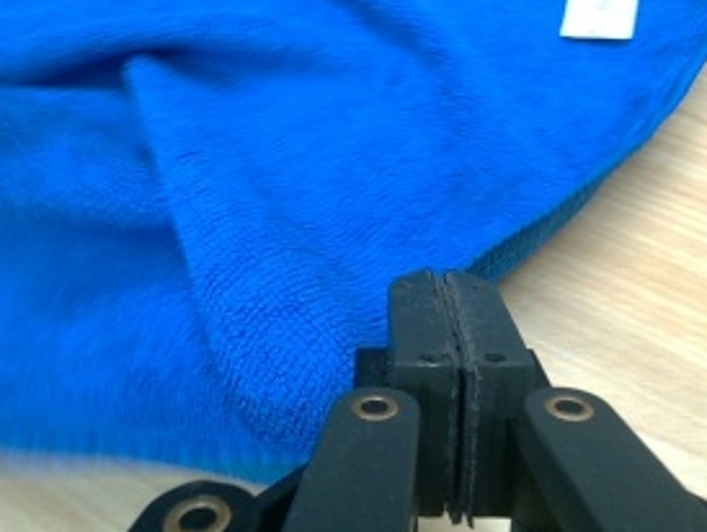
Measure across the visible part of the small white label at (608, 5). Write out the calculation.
Actual size ~ 2.2 cm
Edge pixels: (566, 5), (636, 5)
Apparent size = 636 - 566 = 70 px
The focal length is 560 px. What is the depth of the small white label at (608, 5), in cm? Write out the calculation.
Depth = focal length * actual size / apparent size = 560 * 2.2 / 70 = 17.6 cm
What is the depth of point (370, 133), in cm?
16.7
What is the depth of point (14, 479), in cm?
12.8
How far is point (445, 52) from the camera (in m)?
0.174
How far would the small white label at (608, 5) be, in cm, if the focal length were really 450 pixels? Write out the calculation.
Depth = focal length * actual size / apparent size = 450 * 2.2 / 70 = 14.1 cm
